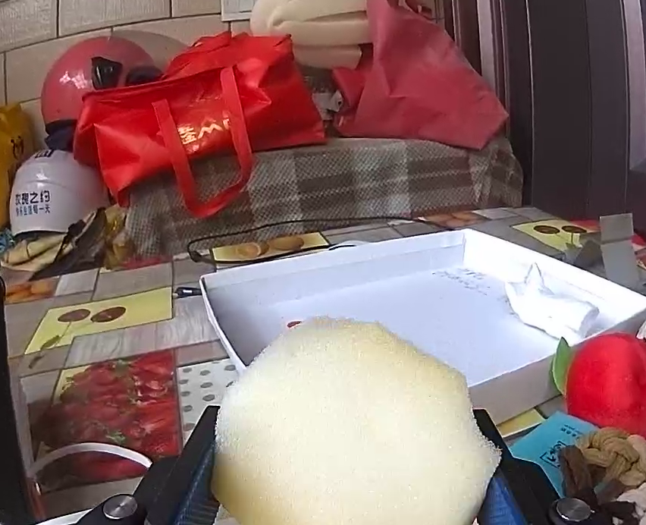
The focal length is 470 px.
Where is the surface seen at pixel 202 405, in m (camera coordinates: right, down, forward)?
(-0.080, 0.092, 0.289)

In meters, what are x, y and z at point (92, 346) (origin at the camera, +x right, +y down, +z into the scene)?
(-0.209, 0.071, 0.381)

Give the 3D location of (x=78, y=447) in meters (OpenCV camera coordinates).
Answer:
(-0.145, 0.104, 0.231)

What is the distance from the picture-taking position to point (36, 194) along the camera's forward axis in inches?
28.28

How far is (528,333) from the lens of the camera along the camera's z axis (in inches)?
13.49

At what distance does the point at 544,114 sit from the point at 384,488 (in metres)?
0.929

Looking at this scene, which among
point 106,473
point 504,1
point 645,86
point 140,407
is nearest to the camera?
point 106,473

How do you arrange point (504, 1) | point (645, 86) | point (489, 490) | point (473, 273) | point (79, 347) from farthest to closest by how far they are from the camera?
1. point (504, 1)
2. point (645, 86)
3. point (473, 273)
4. point (79, 347)
5. point (489, 490)

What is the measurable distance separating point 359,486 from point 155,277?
514mm

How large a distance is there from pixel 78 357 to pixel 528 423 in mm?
355

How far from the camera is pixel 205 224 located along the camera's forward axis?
74.2 centimetres

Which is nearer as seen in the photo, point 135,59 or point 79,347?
point 79,347

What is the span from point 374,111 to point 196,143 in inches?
12.55

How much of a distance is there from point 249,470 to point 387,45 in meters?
0.786

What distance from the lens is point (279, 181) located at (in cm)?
76.1

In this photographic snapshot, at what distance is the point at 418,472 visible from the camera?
3.43 inches

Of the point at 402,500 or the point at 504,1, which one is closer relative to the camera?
the point at 402,500

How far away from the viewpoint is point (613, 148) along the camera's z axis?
2.709 ft

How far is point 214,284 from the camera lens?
40.3cm

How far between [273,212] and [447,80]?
384 mm

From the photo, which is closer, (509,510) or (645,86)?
(509,510)

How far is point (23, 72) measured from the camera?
84.5 centimetres

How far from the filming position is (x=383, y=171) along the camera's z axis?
79.3 cm
